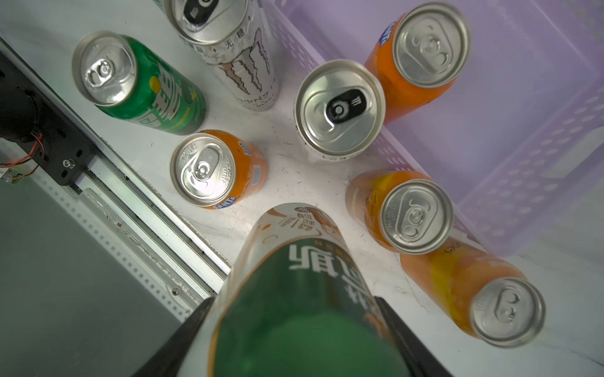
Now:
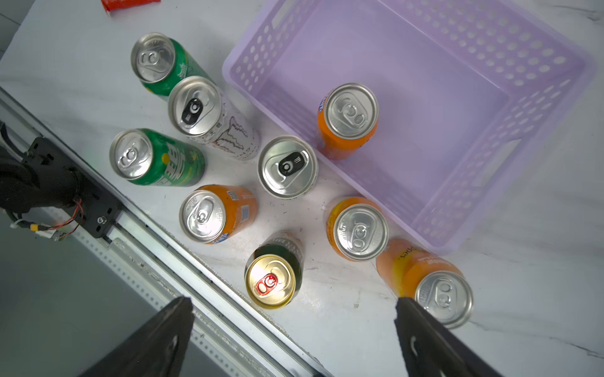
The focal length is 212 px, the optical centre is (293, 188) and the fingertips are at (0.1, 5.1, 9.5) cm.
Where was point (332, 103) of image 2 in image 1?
[406, 30]
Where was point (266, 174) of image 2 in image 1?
[306, 118]
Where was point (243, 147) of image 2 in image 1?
[262, 89]
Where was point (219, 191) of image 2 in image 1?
[228, 139]
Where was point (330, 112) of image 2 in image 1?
[400, 43]
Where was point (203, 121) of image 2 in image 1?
[217, 21]
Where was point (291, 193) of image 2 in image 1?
[339, 151]
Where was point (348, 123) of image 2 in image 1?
[423, 63]
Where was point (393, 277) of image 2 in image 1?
[432, 276]
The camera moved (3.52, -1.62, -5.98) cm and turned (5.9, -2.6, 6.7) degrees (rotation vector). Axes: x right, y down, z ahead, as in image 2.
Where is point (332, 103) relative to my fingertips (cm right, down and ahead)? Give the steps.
In image 1: (406, 30)
Lens distortion: small
Corrected for the turn = (406, 30) rotated by (-5.9, 2.6, -6.7) degrees = (393, 47)
Disparity in x = 393 - 332 = 61 px
Pixels from centre = 393 - 293 = 100 px
Depth = (focal length * move right - pixels from centre * move ahead) / disparity = (212 * 3.52 - 100 * (-5.98)) / 61 = (746.24 - (-598)) / 61 = 1344.24 / 61 = 22.0 cm
Right of the camera ~ 4.1 cm
Down from the camera ~ -8.3 cm
Offset = (right, down, depth) - fingertips = (4.1, -8.3, 22.0) - (0.1, 5.1, 9.5) = (4.0, -13.4, 12.5) cm
Between the fingers? no
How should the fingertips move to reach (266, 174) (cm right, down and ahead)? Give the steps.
In image 1: (306, 118)
Lens distortion: small
Corrected for the turn = (306, 118) rotated by (-5.9, 2.6, -6.7) degrees = (308, 140)
Disparity in x = 308 - 266 = 42 px
Pixels from centre = 308 - 293 = 15 px
Depth = (focal length * move right - pixels from centre * move ahead) / disparity = (212 * 3.52 - 15 * (-5.98)) / 42 = (746.24 - (-89.7)) / 42 = 835.94 / 42 = 19.9 cm
Right of the camera = (x - centre x) * depth / focal length = (266 - 293) * 19.9 / 212 = -2.5 cm
Down from the camera = (y - centre y) * depth / focal length = (174 - 188) * 19.9 / 212 = -1.3 cm
Offset = (right, down, depth) - fingertips = (-2.5, -1.3, 19.9) - (0.1, 5.1, 9.5) = (-2.6, -6.4, 10.4) cm
Between the fingers? no
